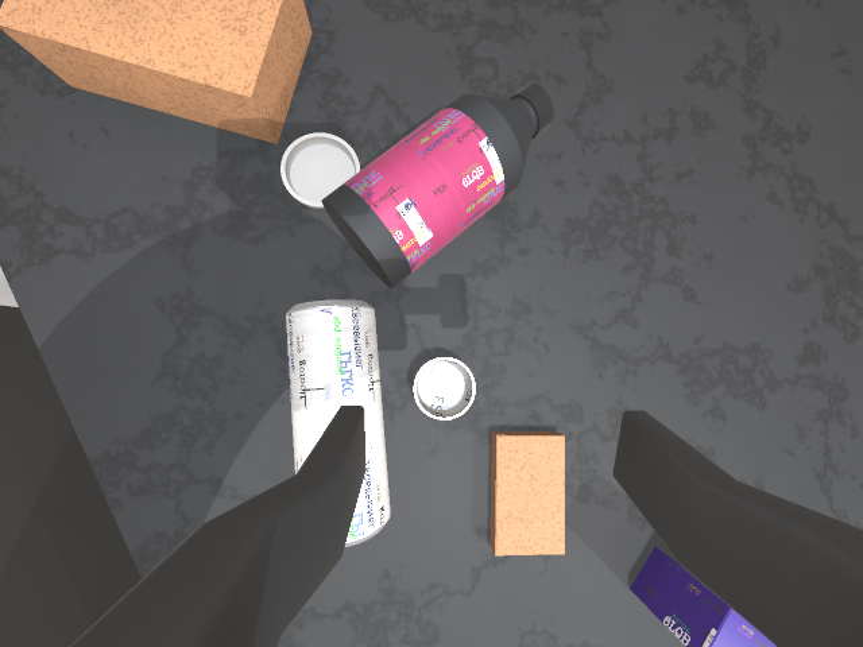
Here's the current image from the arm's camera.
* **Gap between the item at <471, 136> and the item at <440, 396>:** 53 mm
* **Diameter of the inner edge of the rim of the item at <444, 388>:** 37 mm
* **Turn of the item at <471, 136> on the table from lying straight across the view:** 41°
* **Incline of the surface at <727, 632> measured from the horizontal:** 2°
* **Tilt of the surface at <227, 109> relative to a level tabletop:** 90°
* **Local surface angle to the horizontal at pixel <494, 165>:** 36°
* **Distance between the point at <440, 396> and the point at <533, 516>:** 99 mm
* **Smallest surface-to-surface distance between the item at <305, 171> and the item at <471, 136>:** 13 mm
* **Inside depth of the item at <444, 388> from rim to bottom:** 17 mm
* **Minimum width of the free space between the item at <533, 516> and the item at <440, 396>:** 27 mm
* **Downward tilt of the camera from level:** 83°
